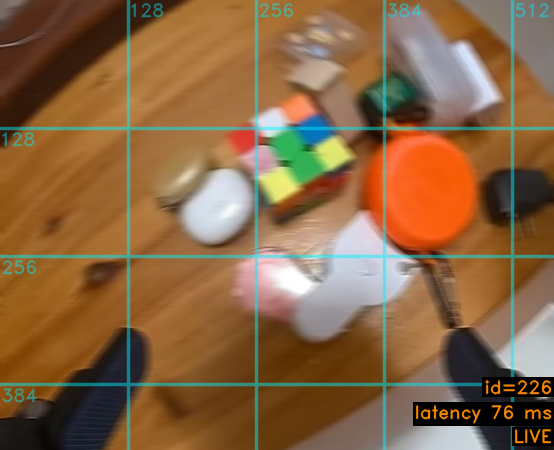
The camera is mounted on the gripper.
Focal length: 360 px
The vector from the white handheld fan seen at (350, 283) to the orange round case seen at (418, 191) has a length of 68 millimeters.
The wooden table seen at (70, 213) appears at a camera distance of 270 millimeters.
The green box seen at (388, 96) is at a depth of 220 millimeters.
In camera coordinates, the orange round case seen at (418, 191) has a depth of 200 millimeters.
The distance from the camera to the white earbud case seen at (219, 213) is 231 millimeters.
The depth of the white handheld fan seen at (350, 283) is 204 millimeters.
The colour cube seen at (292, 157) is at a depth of 201 millimeters.
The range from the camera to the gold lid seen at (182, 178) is 228 millimeters.
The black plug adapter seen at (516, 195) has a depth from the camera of 210 millimeters.
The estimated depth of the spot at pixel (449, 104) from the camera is 204 millimeters.
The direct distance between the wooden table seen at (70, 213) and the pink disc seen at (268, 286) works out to 184 millimeters.
